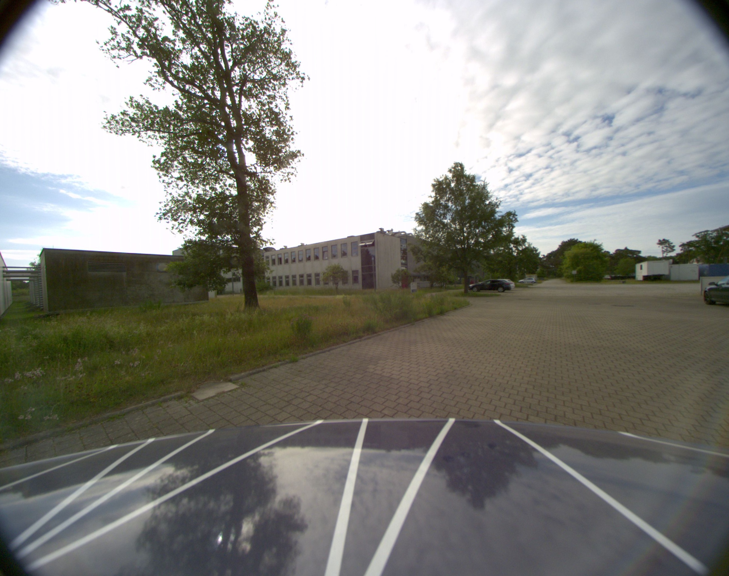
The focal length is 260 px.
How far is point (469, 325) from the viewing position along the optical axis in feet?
30.4

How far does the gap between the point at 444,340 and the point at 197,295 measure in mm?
21417

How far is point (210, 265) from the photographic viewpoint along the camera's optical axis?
11.6m

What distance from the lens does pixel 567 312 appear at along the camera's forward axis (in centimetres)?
1252

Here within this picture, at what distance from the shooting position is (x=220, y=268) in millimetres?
12117

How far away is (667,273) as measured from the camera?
142 ft

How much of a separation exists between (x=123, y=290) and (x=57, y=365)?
1722 cm

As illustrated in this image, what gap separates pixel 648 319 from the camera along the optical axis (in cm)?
972

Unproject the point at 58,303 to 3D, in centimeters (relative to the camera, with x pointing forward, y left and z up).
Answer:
(1526, 1835, -73)

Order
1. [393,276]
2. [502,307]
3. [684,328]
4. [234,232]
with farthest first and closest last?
1. [393,276]
2. [502,307]
3. [234,232]
4. [684,328]

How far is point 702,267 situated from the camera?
43.9 m

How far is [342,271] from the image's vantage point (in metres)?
33.1

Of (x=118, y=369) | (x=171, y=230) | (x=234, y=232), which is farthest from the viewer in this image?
(x=171, y=230)

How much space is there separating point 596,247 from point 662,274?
23.6m

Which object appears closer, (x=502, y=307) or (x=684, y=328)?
(x=684, y=328)

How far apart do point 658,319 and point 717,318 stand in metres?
1.99

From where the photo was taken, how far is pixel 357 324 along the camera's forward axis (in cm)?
806

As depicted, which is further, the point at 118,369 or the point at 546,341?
the point at 546,341

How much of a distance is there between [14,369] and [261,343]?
3.96 m

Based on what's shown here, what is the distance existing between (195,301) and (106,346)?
17.9 metres

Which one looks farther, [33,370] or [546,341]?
[546,341]

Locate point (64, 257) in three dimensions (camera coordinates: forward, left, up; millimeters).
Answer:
(15478, 18220, 1997)

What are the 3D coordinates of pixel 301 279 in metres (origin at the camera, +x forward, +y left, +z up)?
(43.11, 10.94, 1.95)
